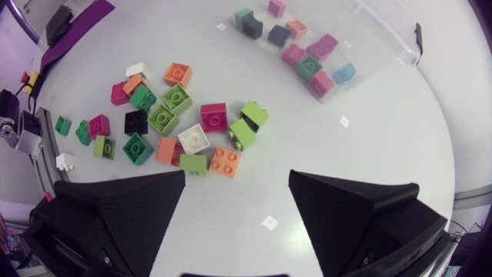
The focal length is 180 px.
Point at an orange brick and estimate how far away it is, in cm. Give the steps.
Position in the image: (224, 164)
Edge pixels: (221, 174), (228, 150)
Apparent span = √((228 − 221)² + (174 − 150)²) = 25 px
Real span ≈ 3.1 cm
Distance = focal length × real span / apparent span = 180 × 3.1 / 25 = 22.3 cm
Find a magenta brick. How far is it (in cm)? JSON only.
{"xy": [294, 53], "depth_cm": 22.7}
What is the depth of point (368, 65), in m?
0.135
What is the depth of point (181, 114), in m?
0.242
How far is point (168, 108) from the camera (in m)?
0.220
